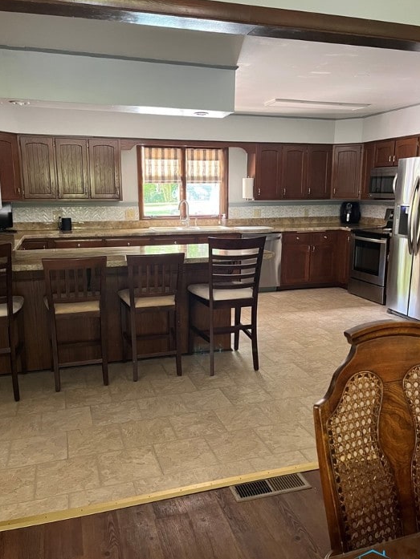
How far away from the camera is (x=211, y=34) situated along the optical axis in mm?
3052

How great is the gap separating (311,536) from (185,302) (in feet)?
7.69

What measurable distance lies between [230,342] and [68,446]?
1.99 metres

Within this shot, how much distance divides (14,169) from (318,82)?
12.3 ft

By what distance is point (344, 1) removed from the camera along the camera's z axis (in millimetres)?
1880

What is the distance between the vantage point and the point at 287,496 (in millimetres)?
2221

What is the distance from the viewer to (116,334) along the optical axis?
3.87 metres

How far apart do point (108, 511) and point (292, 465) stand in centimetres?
99

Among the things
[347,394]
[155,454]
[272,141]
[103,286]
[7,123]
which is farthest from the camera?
[272,141]

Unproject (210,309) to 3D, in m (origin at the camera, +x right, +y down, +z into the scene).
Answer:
(0.01, 0.24, 3.60)

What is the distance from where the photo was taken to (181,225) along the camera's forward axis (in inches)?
263

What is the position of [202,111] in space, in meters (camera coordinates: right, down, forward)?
(-0.07, -1.54, 4.15)

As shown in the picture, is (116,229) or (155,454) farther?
(116,229)

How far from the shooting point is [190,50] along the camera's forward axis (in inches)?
137

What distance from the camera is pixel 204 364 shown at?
154 inches

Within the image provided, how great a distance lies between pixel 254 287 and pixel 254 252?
0.29 metres

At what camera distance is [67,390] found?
3.38 meters

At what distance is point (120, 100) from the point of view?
3.82 m

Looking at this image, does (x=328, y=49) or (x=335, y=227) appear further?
(x=335, y=227)

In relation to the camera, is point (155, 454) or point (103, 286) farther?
point (103, 286)

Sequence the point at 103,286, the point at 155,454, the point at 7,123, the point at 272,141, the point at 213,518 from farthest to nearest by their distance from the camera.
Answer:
the point at 272,141
the point at 7,123
the point at 103,286
the point at 155,454
the point at 213,518

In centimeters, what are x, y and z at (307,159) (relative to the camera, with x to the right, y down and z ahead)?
(148, -184, 694)

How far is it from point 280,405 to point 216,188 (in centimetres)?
446
